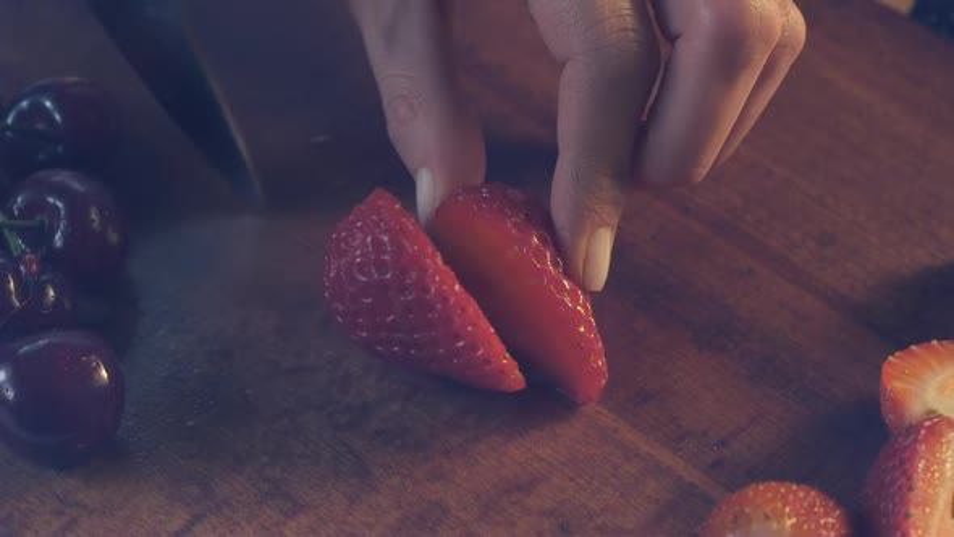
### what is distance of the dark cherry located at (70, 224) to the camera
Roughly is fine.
Its depth is about 34 centimeters.

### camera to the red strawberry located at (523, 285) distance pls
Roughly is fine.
Maybe 33 centimeters.

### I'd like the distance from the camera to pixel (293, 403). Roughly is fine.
About 34 centimeters from the camera.

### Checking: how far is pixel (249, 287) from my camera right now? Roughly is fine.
Roughly 35 centimeters.

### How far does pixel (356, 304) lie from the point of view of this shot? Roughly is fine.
It's roughly 33 centimeters from the lens.

